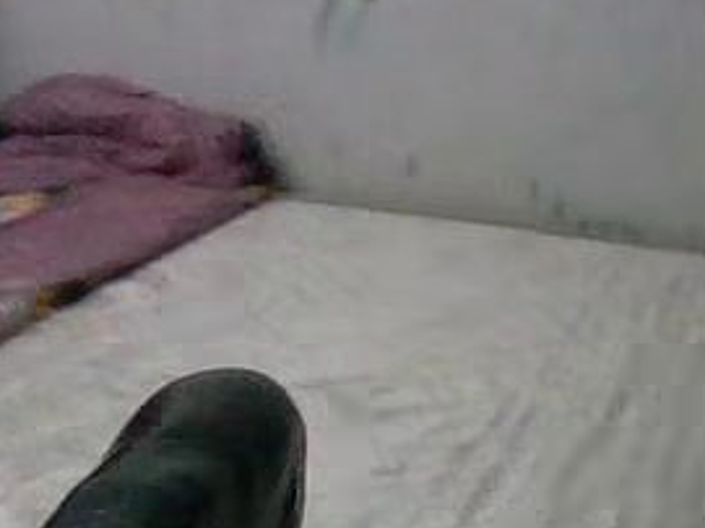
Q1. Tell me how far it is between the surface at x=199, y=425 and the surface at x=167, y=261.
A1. Roughly 131.3 cm.

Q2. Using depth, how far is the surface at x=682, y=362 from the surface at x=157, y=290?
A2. Roughly 62.0 cm in a straight line.

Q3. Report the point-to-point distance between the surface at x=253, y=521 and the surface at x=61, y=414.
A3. About 96.3 cm apart.

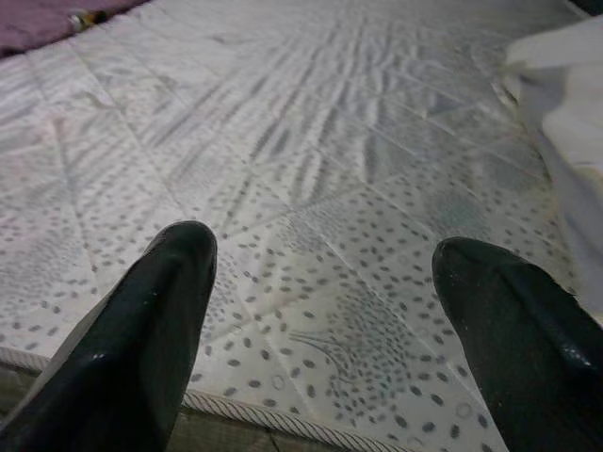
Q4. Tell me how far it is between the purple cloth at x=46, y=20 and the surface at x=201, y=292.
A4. Roughly 117.1 cm.

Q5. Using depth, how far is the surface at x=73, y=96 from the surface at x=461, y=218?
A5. Roughly 65.4 cm in a straight line.

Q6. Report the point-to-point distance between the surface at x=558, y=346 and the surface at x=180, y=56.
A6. About 88.5 cm apart.

